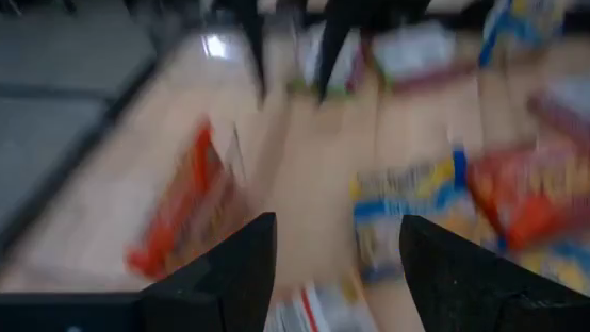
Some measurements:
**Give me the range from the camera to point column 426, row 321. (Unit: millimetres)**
Maybe 86 millimetres.

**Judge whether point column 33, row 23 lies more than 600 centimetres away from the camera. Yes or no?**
No.

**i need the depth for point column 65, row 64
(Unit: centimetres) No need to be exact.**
The depth is 262 centimetres.

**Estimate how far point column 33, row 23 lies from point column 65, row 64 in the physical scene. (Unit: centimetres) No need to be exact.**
My estimate is 99 centimetres.

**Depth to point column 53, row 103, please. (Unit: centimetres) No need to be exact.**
Roughly 230 centimetres.

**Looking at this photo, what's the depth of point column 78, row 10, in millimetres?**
Somewhere near 3287 millimetres.

